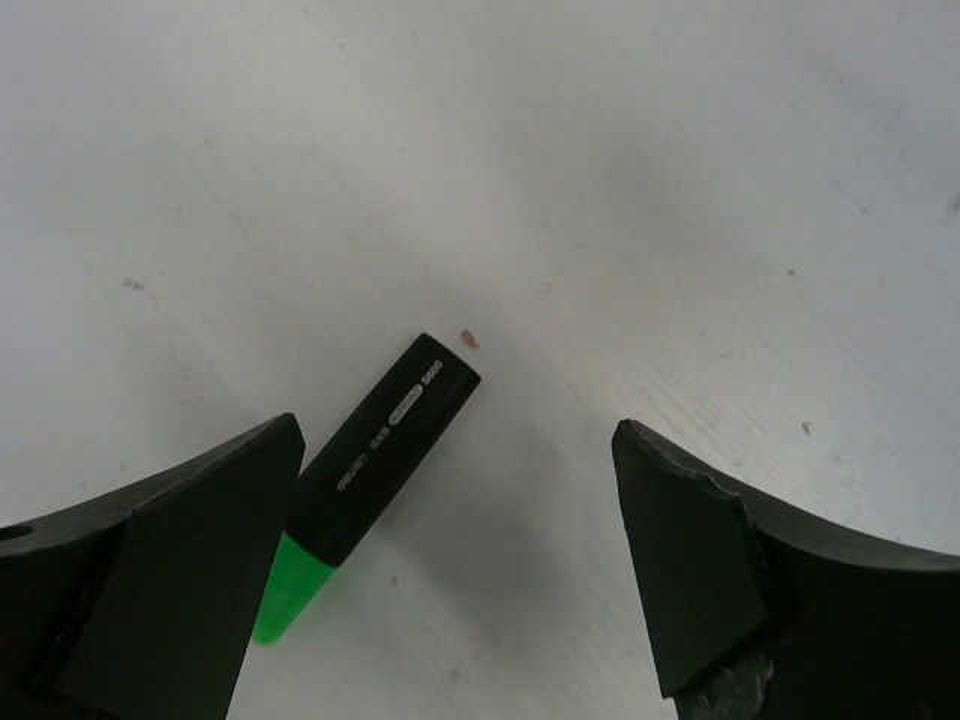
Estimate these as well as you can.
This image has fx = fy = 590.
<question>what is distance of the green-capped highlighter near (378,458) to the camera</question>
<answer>174 mm</answer>
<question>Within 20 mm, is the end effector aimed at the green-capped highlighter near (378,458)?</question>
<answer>nope</answer>
